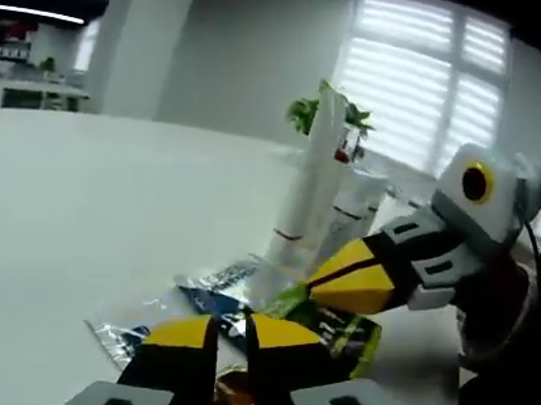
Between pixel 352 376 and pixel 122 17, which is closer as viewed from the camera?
pixel 352 376

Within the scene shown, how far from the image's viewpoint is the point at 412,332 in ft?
0.801

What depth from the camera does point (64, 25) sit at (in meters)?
3.783

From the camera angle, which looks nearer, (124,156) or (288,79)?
(124,156)

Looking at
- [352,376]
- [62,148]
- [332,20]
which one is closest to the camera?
[352,376]

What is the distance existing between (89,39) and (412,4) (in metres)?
5.350

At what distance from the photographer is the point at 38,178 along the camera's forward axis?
0.884 ft

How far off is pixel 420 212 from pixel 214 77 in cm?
348.4

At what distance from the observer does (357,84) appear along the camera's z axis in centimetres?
244.1

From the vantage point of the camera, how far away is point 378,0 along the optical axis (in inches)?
85.49

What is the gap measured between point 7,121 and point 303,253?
2.437 feet

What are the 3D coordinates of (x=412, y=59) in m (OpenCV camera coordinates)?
(1.408, -1.305, 2.143)

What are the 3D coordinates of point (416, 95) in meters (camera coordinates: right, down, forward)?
(1.391, -0.954, 2.188)

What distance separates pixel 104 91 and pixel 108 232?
267.8cm

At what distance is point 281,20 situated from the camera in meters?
2.706

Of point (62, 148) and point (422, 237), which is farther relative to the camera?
point (62, 148)

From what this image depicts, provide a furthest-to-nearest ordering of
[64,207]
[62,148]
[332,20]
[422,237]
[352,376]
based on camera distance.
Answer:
[332,20] → [62,148] → [64,207] → [422,237] → [352,376]

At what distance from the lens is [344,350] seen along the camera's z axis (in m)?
0.189

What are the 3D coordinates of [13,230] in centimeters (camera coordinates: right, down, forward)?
(-22.4, 2.9, 16.8)

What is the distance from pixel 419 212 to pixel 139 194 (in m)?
0.333

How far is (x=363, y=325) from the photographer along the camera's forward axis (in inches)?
8.88

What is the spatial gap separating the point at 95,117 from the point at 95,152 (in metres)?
0.514

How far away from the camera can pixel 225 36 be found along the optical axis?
307.8cm
